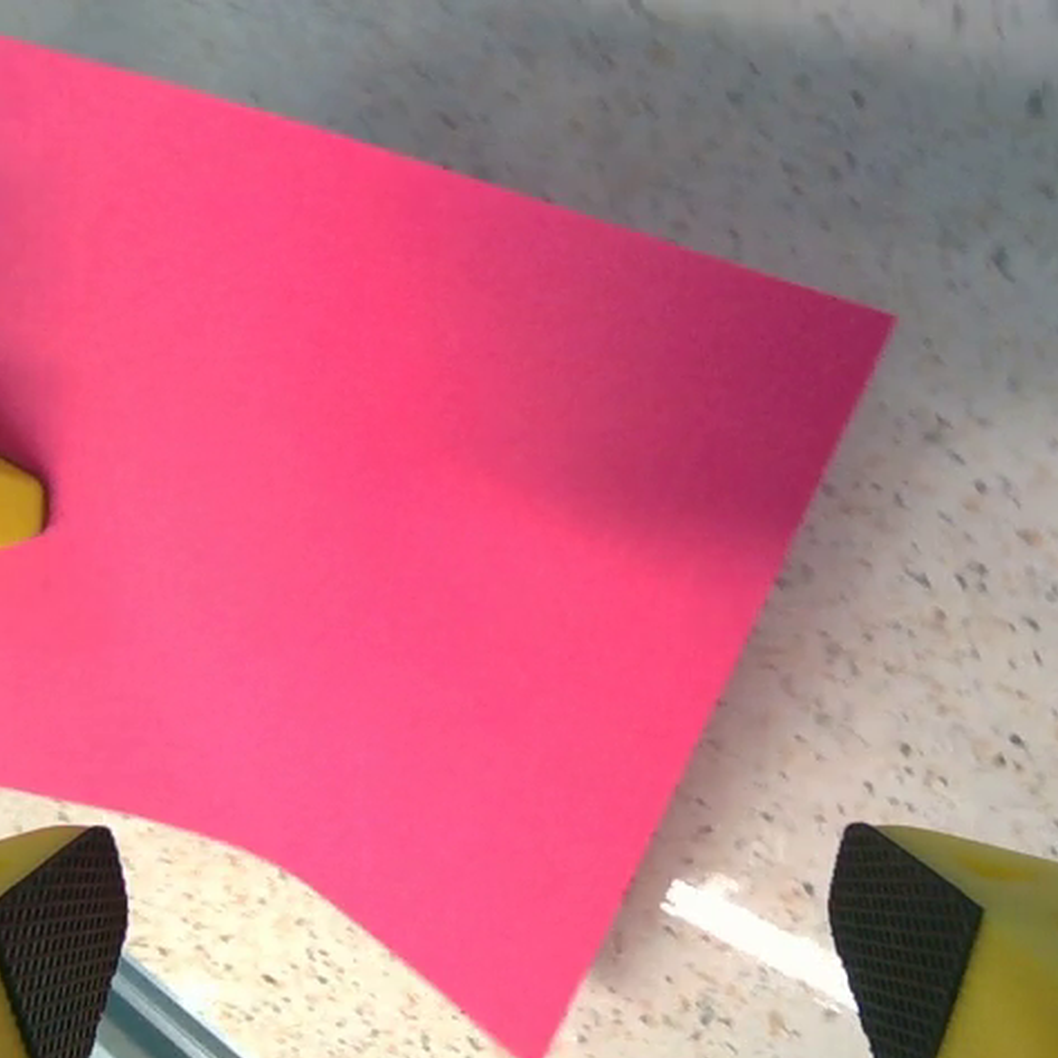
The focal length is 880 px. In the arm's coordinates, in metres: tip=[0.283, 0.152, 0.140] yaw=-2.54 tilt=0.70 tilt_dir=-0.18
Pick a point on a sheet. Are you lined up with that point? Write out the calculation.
Sheet: pixel (397, 562)
Spot straight below the gripper: (766, 696)
Gap right in the image ≈ -0.069 m
Gap up in the image ≈ 0.033 m
Image right, in the arm's axes = (cos(yaw), sin(yaw)) = (cos(-2.54), sin(-2.54)) = (-0.824, -0.566)
Image up, in the arm's axes = (-sin(yaw), cos(yaw)) = (0.566, -0.824)
Move = gap right × image right + gap up × image up = -0.069 × (-0.824, -0.566) + 0.033 × (0.566, -0.824) = (0.076, 0.012) m
New position = tip + move = (0.283, 0.152) + (0.076, 0.012) = (0.359, 0.164) m
Distance to move = √(0.076² + 0.012²) = 0.077 m
Lined up (within 0.02 m)? 0.077 ≥ 0.02, so no
